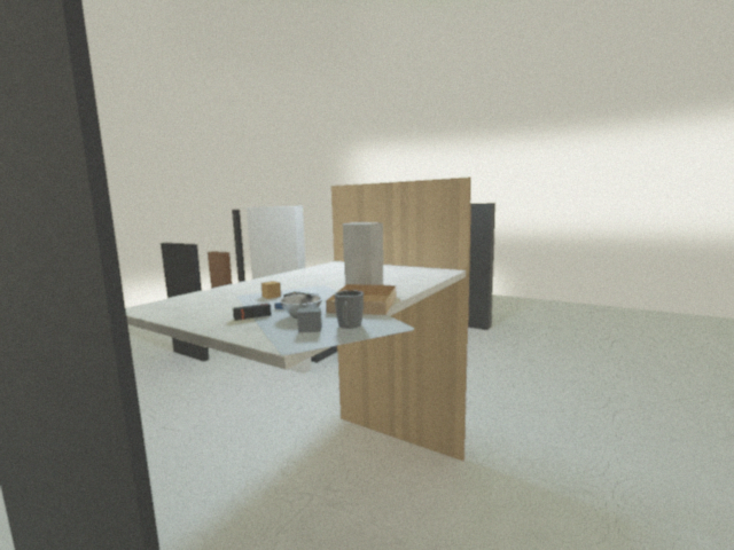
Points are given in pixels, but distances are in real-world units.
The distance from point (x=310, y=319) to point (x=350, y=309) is 9.7 centimetres.
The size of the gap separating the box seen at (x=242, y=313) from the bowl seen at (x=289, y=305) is 3.3 centimetres.
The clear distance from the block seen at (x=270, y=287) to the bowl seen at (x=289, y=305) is 19.6 centimetres.
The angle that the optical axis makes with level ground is 10 degrees.
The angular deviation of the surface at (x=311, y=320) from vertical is 0 degrees.
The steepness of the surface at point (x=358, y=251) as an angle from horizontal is 90 degrees.
